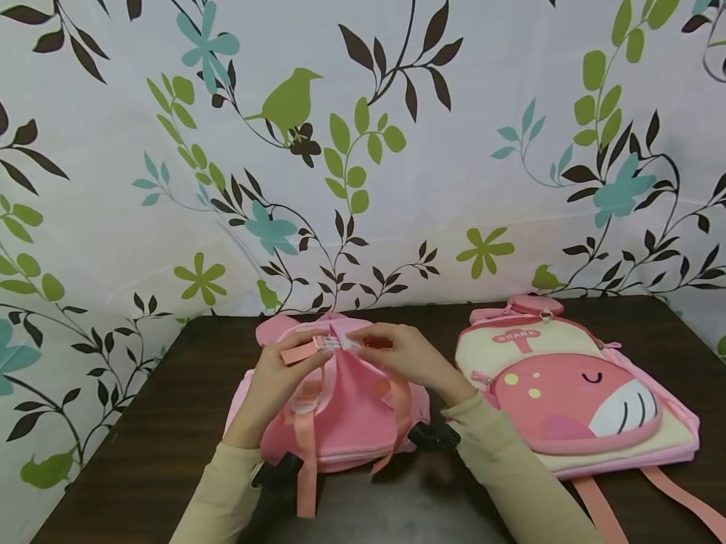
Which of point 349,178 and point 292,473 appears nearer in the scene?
point 292,473

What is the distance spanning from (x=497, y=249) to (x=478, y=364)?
22.5 cm

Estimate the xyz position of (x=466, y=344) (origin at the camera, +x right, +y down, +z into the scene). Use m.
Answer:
(0.177, 0.137, 0.616)

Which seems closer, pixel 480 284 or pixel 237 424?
pixel 237 424

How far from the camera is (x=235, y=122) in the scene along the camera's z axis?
0.485m

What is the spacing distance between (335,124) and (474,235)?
30.4 cm

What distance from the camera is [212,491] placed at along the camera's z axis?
37.7 cm

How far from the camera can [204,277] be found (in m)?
0.698

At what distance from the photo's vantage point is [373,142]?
0.487 metres

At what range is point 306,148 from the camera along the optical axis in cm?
49.7

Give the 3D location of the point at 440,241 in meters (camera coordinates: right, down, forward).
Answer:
(0.131, -0.058, 0.614)

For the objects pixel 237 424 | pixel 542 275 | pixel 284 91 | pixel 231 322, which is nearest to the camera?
pixel 237 424

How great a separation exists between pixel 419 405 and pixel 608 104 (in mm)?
514

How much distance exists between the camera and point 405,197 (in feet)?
1.786

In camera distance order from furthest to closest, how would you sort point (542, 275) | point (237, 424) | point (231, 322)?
1. point (231, 322)
2. point (542, 275)
3. point (237, 424)

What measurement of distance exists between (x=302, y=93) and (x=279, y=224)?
0.768 ft

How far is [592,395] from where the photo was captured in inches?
18.84

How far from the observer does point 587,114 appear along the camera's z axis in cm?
47.2

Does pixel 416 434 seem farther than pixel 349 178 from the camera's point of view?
No

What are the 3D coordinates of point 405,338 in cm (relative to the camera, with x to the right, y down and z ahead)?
(5.3, 9.2, 45.0)

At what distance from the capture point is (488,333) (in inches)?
24.87

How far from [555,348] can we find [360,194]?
0.411 metres

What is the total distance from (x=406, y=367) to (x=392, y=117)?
1.153 feet
